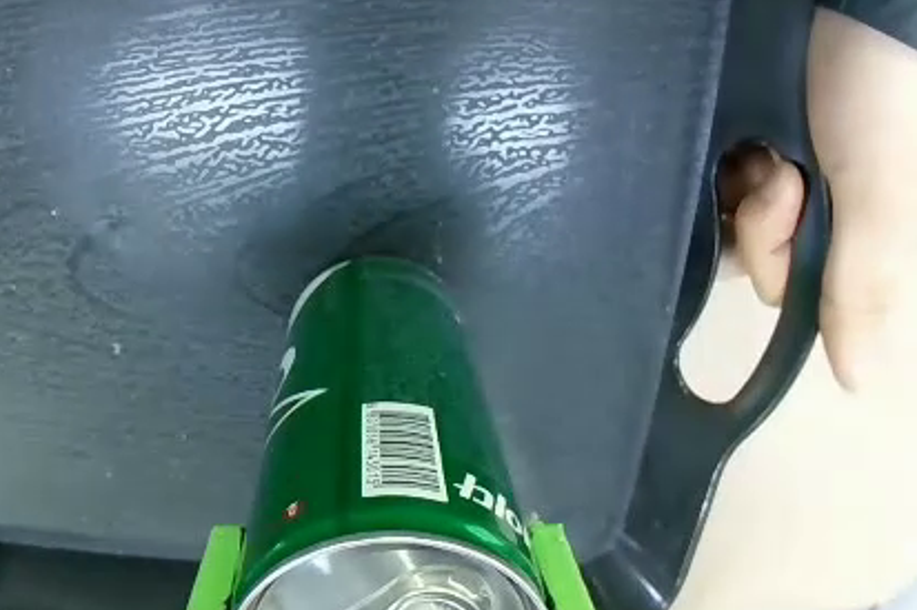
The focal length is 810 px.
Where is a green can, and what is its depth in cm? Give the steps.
Position in the image: (374, 429)
Edges: (256, 506), (514, 506)
Span in pixels = 514 − 256 = 258 px
Physical span ≈ 3.9 cm
Distance from the camera = focal length × physical span ÷ span in pixels = 810 × 3.9 ÷ 258 = 12.2 cm
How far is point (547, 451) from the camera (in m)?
0.294
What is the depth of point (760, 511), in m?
0.560
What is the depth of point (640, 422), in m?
0.292
